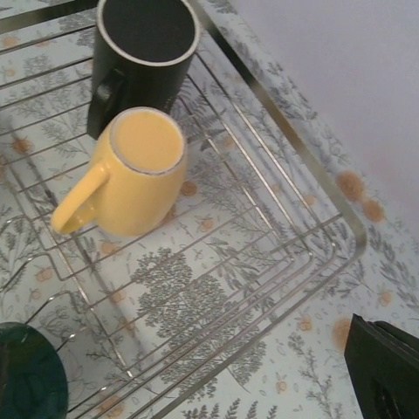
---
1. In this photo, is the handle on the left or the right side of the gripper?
left
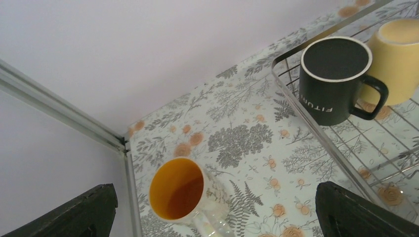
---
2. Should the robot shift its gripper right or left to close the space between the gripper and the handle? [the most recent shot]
right
